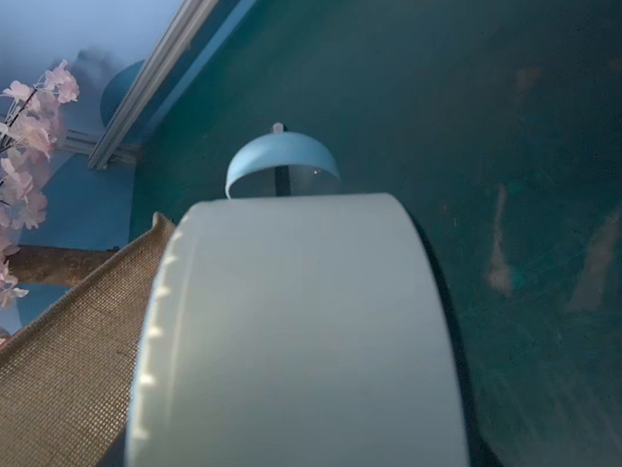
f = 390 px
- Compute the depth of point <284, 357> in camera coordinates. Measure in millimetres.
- 63 mm
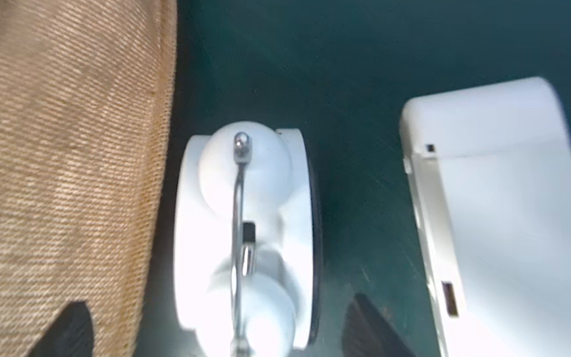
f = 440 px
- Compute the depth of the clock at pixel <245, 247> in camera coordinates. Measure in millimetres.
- 147 mm
